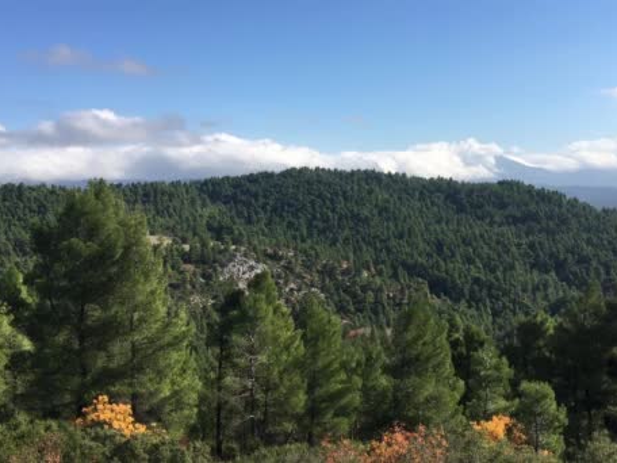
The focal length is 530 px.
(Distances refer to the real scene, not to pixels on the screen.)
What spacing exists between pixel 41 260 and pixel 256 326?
8228 millimetres

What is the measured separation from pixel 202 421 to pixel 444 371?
39.6 ft

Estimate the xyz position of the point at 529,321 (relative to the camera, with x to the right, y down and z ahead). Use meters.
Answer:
(15.72, 6.43, 38.56)

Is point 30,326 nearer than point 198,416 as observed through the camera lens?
Yes

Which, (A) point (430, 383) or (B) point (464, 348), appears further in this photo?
(B) point (464, 348)

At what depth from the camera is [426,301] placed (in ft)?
80.9

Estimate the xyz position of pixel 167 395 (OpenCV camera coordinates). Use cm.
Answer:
(-504, 586, 1844)

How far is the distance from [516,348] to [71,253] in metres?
34.3

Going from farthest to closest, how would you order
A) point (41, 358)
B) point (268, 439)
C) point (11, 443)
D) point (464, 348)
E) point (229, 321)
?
point (464, 348) > point (268, 439) > point (229, 321) > point (41, 358) > point (11, 443)

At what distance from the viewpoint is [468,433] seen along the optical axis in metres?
13.6

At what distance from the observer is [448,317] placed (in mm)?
39946

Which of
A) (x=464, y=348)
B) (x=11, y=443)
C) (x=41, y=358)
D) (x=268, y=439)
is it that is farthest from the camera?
(x=464, y=348)

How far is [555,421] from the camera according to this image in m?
23.3

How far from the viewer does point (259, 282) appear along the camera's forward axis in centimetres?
2190

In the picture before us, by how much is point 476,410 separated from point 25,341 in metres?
20.9

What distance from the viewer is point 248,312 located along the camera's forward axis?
67.6 ft

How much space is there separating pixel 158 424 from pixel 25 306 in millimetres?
7225

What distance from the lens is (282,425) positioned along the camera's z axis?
24140 millimetres

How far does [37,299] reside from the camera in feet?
57.5

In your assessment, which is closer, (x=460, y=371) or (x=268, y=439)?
(x=268, y=439)

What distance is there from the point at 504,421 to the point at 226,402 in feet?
39.3

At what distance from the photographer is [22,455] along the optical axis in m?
10.6

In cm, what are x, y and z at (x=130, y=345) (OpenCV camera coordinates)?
(-612, 394, 1773)
